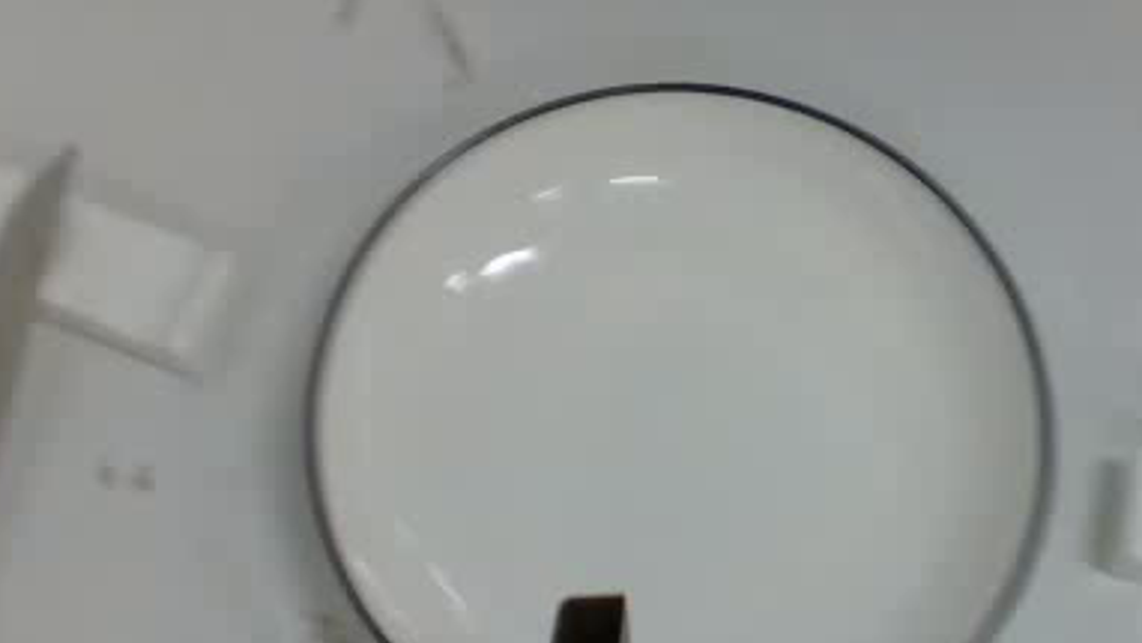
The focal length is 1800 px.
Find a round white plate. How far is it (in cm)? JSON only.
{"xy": [680, 435], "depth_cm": 46.8}
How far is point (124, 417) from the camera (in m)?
0.468
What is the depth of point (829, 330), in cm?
47.8
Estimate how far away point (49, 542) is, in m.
0.456
